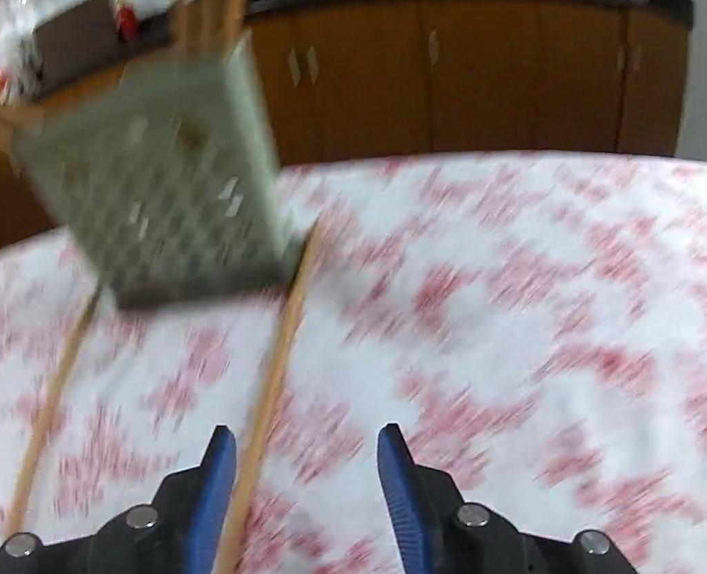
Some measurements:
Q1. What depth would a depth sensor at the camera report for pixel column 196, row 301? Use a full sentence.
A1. The camera's distance to pixel column 196, row 301 comes out to 25.3 centimeters.

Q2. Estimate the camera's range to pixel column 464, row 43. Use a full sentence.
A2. The estimated depth of pixel column 464, row 43 from the camera is 116.8 centimeters.

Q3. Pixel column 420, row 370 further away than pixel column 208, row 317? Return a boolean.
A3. false

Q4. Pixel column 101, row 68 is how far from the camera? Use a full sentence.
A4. Pixel column 101, row 68 is at a depth of 107.1 centimeters.

